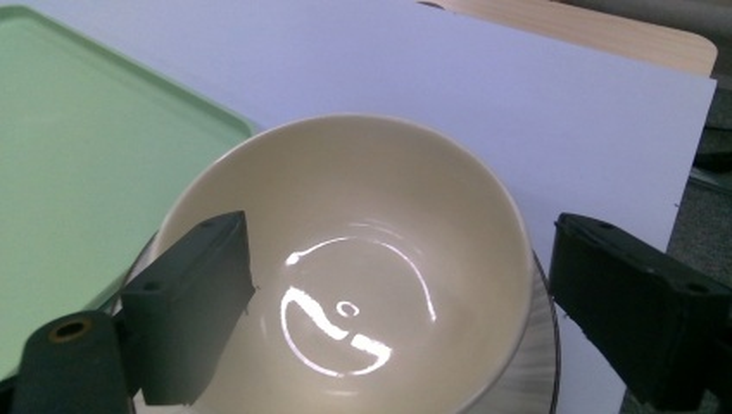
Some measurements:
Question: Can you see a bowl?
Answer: yes

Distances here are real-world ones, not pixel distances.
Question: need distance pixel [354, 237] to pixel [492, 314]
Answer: about 2.7 inches

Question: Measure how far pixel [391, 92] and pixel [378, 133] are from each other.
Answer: about 5.1 inches

